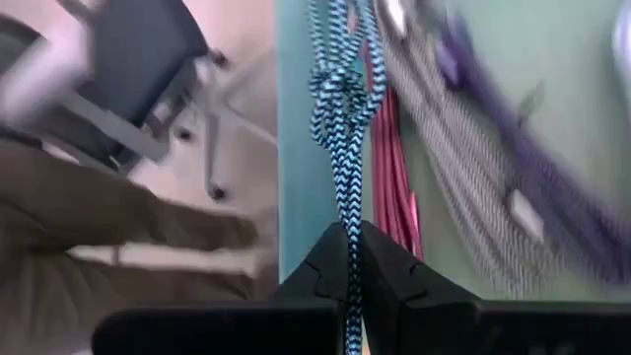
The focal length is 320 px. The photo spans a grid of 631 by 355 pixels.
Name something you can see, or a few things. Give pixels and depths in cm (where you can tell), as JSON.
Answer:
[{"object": "straight stretch", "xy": [353, 236], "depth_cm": 9.1}, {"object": "blue-and-black braided cable", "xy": [340, 90]}]

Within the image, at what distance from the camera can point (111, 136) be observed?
2.530 ft

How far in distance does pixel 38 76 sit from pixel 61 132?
227 millimetres

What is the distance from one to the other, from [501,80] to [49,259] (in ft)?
2.184

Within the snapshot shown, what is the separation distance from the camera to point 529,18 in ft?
0.486

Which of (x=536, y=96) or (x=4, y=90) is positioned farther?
(x=4, y=90)

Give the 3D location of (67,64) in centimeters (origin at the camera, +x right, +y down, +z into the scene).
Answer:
(-40.0, -18.4, 50.6)

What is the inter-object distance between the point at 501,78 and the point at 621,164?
5.9 cm

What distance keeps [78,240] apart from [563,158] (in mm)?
722

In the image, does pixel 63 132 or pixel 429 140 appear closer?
pixel 429 140

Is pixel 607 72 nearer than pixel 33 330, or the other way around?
pixel 607 72

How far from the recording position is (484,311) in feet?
0.114

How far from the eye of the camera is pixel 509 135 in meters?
0.138

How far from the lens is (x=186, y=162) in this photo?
4.703ft

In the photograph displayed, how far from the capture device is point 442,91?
14.5 centimetres

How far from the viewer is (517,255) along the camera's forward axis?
0.134 m

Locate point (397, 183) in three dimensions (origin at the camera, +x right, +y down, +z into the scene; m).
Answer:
(0.040, 0.002, 0.156)

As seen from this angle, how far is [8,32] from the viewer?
0.846m
